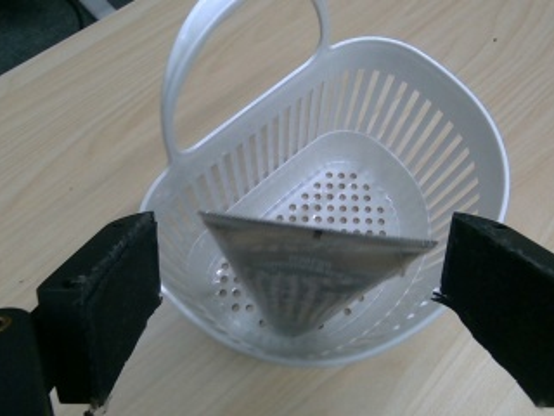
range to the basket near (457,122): 183 millimetres
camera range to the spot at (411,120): 211 millimetres
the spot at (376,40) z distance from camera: 185 millimetres
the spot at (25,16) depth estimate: 1225 millimetres
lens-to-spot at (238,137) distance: 177 millimetres
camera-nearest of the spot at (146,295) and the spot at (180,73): the spot at (146,295)
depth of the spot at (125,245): 80 millimetres
